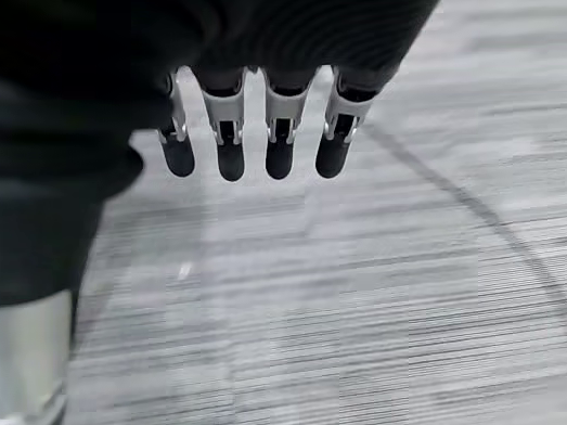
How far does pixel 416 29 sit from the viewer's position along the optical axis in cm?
8.0

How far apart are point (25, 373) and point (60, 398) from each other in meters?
0.046

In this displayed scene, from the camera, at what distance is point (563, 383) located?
290 millimetres

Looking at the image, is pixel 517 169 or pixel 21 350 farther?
pixel 517 169

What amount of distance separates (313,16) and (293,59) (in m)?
0.010

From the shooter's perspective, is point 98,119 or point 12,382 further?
point 12,382

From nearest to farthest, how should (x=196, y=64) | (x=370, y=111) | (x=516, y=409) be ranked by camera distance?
(x=196, y=64), (x=516, y=409), (x=370, y=111)

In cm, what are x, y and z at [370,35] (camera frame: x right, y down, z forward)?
(1.8, -3.6, 7.5)

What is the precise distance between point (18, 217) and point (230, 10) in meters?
0.053

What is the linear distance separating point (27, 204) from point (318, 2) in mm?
64

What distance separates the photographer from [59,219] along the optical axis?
64 mm

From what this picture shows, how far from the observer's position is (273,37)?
0.071 m

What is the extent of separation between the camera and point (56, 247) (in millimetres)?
68

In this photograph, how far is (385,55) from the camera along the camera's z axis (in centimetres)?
8.3

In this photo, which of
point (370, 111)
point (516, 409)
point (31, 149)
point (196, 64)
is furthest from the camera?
point (370, 111)

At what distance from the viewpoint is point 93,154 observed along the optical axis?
6.0 cm

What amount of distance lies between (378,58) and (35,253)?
8.6 cm

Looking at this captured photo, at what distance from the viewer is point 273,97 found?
0.432 feet

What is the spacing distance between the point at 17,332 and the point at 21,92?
0.078 metres

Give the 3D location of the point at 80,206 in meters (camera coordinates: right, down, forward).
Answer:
(-0.040, -0.001, 0.065)

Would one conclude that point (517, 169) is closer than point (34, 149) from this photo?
No

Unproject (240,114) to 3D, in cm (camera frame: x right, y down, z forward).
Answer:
(-2.0, -4.5, 15.9)

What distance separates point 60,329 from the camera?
0.105 m
